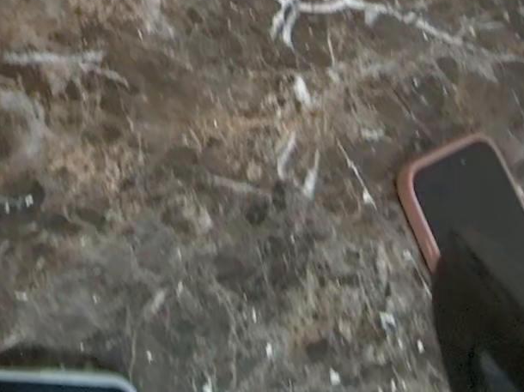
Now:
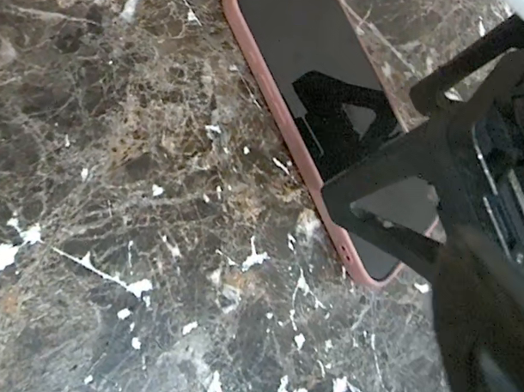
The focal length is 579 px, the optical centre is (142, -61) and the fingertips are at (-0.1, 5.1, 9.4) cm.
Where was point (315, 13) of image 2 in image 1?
[492, 205]
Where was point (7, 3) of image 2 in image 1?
[205, 172]
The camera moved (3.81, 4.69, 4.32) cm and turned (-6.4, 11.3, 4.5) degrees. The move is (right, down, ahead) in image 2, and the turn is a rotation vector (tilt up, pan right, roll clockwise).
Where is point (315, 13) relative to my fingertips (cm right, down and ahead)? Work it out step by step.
Same point in image 1: (492, 205)
Lens distortion: small, but non-square pixels can throw off triangulation
Estimated depth ~ 31.8 cm
Right of the camera ~ 9.5 cm
Down from the camera ~ 3.8 cm
From the fingertips = (right, down, depth) - fingertips = (9.5, 3.8, 31.8) - (-0.1, 5.1, 9.4) = (9.6, -1.3, 22.4) cm
Is that point where the fingertips would close? no
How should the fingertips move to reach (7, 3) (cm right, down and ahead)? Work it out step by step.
Same point in image 1: (205, 172)
Lens distortion: small
With the camera's turn undone = (205, 172) rotated by (6.4, -11.3, -4.5) degrees = (105, 98)
Parallax in x = 105 - 7 = 98 px
Pixels from centre = 105 - 142 = -37 px
Depth = (focal length * move right - pixels from centre * move ahead) / parallax = (579 * 3.81 - (-37) * 4.32) / 98 = (2205.99 - (-159.84)) / 98 = 2365.83 / 98 = 24.1 cm
Right of the camera ~ -5.7 cm
Down from the camera ~ 2.5 cm
From the fingertips = (right, down, depth) - fingertips = (-5.7, 2.5, 24.1) - (-0.1, 5.1, 9.4) = (-5.6, -2.6, 14.7) cm
Is that point where the fingertips would close? no
